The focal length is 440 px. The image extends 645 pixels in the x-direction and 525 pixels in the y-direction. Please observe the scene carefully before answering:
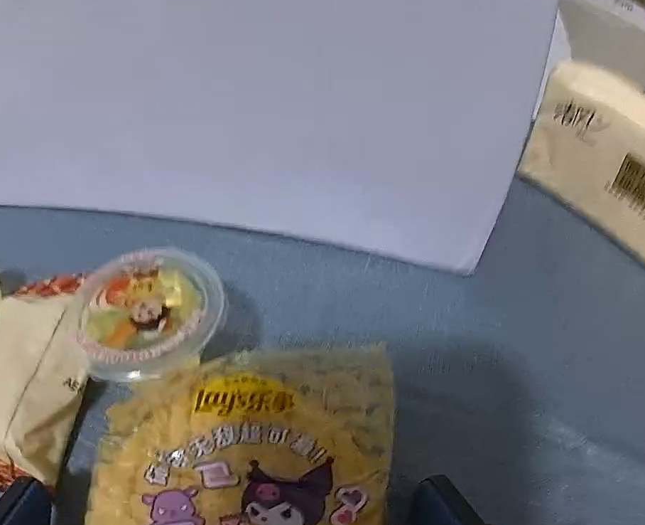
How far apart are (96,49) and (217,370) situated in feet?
0.39

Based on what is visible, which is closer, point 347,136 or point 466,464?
point 466,464

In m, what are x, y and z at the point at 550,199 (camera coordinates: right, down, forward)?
(0.136, -0.043, 0.234)

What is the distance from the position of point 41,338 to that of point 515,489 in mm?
160

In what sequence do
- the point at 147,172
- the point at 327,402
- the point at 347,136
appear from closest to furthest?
the point at 327,402 → the point at 347,136 → the point at 147,172

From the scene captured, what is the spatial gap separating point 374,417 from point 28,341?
110 millimetres

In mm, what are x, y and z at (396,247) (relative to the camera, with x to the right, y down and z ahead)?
(30, -6, 176)

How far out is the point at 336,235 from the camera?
0.583 feet

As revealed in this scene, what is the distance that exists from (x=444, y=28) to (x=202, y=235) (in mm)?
125

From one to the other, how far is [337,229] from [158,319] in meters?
0.09

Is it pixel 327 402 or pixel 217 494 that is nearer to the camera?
pixel 217 494

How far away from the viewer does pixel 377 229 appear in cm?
17.1

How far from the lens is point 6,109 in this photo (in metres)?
0.15

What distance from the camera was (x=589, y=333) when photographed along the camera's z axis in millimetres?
166

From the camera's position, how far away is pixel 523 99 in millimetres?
123

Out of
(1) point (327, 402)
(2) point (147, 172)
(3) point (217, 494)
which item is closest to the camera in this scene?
(3) point (217, 494)

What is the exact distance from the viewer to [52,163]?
0.17m

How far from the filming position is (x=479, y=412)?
0.13 meters

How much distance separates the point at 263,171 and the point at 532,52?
0.10m

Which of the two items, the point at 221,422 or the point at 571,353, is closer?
the point at 221,422

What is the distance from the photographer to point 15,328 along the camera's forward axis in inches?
4.70

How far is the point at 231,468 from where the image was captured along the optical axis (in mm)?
93

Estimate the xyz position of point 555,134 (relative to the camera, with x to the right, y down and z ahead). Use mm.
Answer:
(132, -77, 213)
